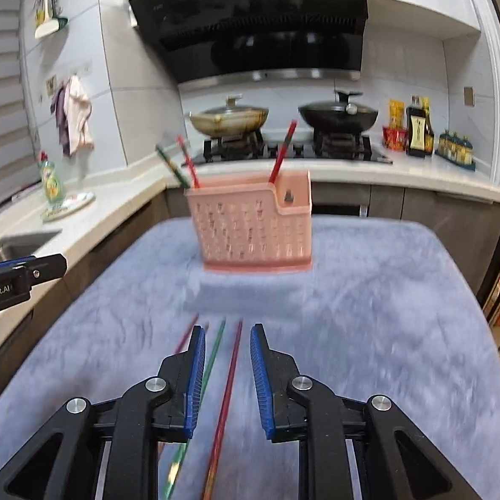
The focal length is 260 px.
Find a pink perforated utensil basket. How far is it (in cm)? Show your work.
Position in the image: (252, 224)
Edge pixels: (194, 227), (310, 219)
Size in pixels = sqrt((310 - 194)^2 + (227 - 219)^2) = 116 px
Actual size: about 17.8 cm
Depth = focal length * actual size / size in pixels = 260 * 17.8 / 116 = 39.9 cm
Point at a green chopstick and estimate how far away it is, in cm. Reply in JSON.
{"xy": [179, 456], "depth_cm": 19.9}
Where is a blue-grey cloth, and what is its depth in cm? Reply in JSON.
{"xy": [384, 314], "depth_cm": 30.0}
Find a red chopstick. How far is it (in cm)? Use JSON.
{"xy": [215, 456], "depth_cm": 19.8}
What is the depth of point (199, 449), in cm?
20.6
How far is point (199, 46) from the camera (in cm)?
85.2
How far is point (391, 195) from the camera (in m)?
0.684
